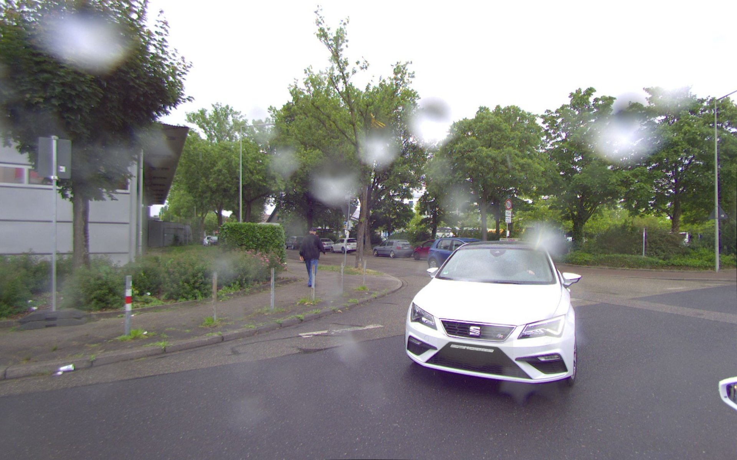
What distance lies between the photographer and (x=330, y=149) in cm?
1758

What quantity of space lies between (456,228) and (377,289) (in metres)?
22.7

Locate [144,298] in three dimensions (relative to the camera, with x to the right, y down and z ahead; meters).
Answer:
(-4.67, 1.29, 7.78)

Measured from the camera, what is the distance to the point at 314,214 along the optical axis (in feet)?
159

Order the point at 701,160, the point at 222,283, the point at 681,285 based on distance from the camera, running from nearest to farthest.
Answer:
the point at 222,283 → the point at 681,285 → the point at 701,160

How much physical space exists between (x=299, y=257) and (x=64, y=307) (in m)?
5.52

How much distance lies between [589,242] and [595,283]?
37.2 feet

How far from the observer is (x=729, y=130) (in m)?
21.8

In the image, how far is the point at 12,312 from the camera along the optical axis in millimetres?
6471

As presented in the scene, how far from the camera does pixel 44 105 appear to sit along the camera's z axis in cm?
675

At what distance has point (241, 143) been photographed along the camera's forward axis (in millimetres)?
26194

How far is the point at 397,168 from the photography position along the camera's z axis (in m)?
28.6

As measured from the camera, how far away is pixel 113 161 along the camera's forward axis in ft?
27.9

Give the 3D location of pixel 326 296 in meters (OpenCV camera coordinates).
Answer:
(-1.06, 1.46, 9.03)

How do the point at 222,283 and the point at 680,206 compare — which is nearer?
the point at 222,283

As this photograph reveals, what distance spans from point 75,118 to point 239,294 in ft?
15.5

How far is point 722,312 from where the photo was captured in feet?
24.8

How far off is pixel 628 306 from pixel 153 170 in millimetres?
23524

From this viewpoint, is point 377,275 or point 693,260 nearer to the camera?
point 377,275

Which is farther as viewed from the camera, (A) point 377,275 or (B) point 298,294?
(A) point 377,275

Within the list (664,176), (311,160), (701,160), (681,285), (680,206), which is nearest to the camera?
(681,285)

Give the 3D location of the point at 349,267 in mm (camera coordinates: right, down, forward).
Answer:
(-921, 1363, 15534)

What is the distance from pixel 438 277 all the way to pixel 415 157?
3223 cm
